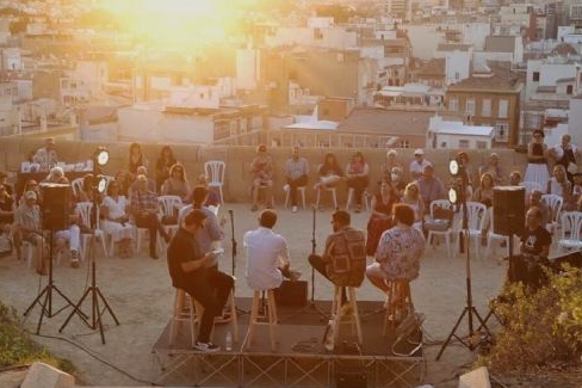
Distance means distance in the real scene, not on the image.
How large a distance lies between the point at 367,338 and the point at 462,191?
205 cm

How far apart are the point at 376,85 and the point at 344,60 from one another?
16.5 feet

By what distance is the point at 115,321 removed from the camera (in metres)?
9.01

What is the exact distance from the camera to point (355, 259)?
308 inches

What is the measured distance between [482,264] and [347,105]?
39.2 m

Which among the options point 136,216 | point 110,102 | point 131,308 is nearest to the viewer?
point 131,308

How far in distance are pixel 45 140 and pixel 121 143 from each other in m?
1.36

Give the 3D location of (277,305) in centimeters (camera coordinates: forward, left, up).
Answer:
(901, 14, -110)

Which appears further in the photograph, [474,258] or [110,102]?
[110,102]

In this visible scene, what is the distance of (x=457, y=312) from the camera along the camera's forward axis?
952cm

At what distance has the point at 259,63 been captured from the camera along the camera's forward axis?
58.5 meters

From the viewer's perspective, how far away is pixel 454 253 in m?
11.7

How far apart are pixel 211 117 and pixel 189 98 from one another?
18.1 feet

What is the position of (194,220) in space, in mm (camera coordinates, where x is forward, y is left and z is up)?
(7723, 816, -223)

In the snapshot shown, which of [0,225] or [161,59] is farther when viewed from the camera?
[161,59]

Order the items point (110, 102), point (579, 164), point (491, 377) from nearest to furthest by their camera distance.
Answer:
point (491, 377) → point (579, 164) → point (110, 102)

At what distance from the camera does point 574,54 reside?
77816 millimetres

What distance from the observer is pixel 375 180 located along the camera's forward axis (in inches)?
561

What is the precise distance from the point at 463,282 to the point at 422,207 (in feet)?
4.69

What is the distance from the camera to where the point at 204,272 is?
25.6 ft

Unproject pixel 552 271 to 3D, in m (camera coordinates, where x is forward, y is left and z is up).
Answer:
(8.67, -2.48, -0.74)

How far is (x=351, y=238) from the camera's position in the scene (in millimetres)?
7799

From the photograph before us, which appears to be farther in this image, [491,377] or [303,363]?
[303,363]
